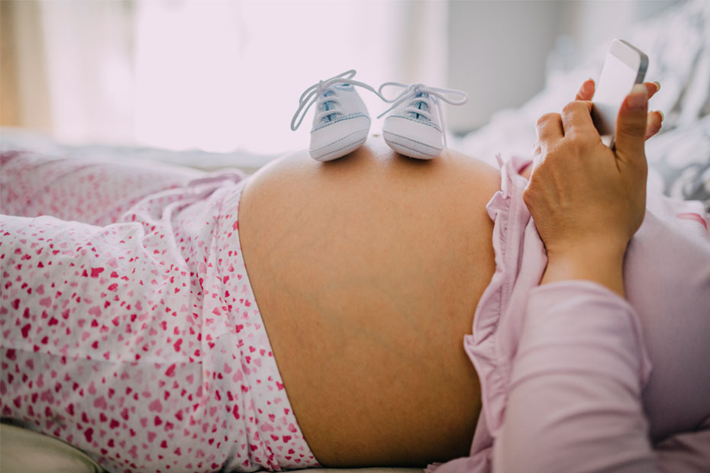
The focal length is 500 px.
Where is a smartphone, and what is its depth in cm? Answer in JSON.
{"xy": [616, 85], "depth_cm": 42.9}
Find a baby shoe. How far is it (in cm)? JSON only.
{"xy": [418, 119], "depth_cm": 50.7}
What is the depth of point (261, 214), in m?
0.500
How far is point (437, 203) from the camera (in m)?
0.480
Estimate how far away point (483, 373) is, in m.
0.397
